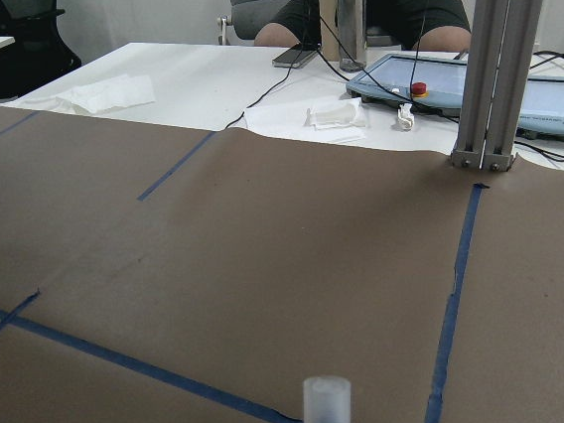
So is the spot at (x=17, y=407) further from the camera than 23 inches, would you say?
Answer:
no
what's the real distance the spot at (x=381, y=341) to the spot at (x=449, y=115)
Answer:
25 inches
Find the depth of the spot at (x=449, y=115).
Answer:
35 inches
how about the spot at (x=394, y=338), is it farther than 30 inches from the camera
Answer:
no
